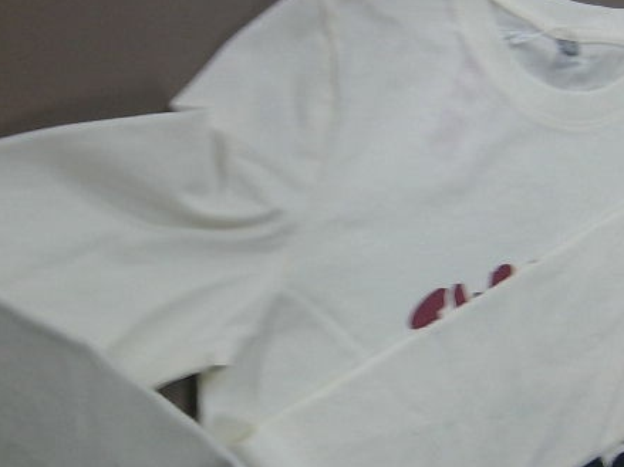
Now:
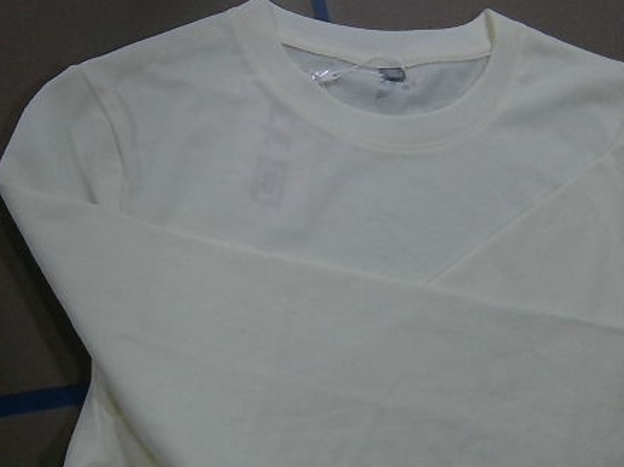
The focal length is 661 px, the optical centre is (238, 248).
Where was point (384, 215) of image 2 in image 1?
[530, 183]
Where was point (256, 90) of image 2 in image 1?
[454, 40]
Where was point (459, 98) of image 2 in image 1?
[613, 83]
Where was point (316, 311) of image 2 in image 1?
[461, 261]
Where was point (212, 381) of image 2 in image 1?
[372, 308]
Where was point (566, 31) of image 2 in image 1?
out of view
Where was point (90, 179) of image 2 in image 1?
[303, 104]
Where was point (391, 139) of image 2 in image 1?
[551, 112]
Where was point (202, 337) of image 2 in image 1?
[371, 269]
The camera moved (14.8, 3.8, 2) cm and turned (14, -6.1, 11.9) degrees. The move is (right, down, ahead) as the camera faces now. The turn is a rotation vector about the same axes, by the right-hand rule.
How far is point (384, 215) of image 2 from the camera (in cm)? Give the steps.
Match in image 1: (530, 183)
Lens distortion: small
Corrected for the turn = (530, 183) rotated by (-14, 6.1, -11.9) degrees = (612, 276)
Disparity in x = 612 − 384 = 228 px
Pixels from centre = 612 − 238 = 374 px
Depth = (focal length × move right − pixels from centre × move ahead) / disparity = (661 × 14.8 − 374 × 2) / 228 = (9782.8 − 748) / 228 = 9034.8 / 228 = 39.6 cm
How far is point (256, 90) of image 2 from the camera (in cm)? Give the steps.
Match in image 1: (454, 40)
Lens distortion: small
Corrected for the turn = (454, 40) rotated by (-14, 6.1, -11.9) degrees = (490, 157)
Disparity in x = 490 − 256 = 234 px
Pixels from centre = 490 − 238 = 252 px
Depth = (focal length × move right − pixels from centre × move ahead) / disparity = (661 × 14.8 − 252 × 2) / 234 = (9782.8 − 504) / 234 = 9278.8 / 234 = 39.7 cm
